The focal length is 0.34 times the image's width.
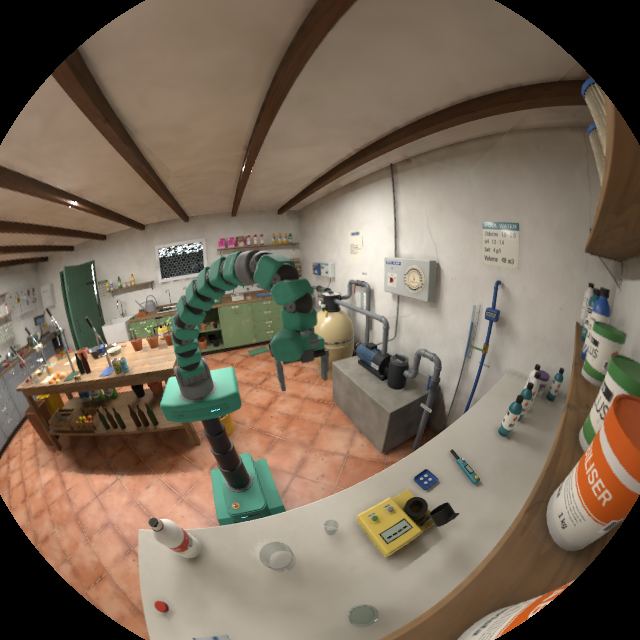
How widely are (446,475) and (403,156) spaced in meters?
2.226

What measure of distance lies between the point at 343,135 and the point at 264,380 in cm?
283.1

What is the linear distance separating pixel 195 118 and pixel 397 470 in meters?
1.975

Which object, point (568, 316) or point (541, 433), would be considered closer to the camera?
point (541, 433)

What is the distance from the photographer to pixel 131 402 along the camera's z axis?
167.7 centimetres

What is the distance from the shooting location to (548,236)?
0.696m

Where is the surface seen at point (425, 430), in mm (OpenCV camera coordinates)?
(1018, 1067, 1768)

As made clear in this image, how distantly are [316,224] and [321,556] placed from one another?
3807mm

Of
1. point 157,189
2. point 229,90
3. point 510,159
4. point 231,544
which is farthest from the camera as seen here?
point 157,189

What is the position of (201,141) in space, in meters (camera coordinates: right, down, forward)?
(-0.832, -1.253, 1.020)

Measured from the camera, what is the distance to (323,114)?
3.035 feet

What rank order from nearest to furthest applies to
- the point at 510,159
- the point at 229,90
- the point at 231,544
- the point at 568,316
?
1. the point at 231,544
2. the point at 229,90
3. the point at 568,316
4. the point at 510,159

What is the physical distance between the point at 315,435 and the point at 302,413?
13.95 inches

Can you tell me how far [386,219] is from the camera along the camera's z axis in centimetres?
197.6

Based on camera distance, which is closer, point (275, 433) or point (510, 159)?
point (510, 159)

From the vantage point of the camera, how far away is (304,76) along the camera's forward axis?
1.855 feet

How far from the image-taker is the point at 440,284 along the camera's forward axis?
1566 mm

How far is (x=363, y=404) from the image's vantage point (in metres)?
1.760

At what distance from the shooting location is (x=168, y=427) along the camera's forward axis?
1.463m

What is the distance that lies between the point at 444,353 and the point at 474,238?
949mm

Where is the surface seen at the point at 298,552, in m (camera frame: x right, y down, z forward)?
(-0.058, 0.628, 0.352)

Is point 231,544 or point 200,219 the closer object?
point 231,544

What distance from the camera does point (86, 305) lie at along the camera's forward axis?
2.293 metres
